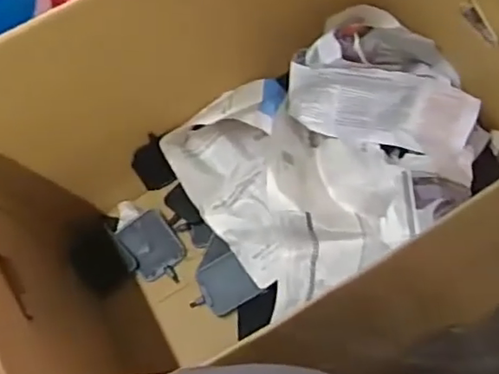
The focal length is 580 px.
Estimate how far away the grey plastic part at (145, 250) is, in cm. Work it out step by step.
Opposite edges: (133, 219), (176, 282)
Actual size: about 12.1 cm
Size in pixels = sqrt((176 - 133)^2 + (282 - 219)^2) = 76 px
Distance = focal length * actual size / size in pixels = 580 * 12.1 / 76 = 92.3 cm
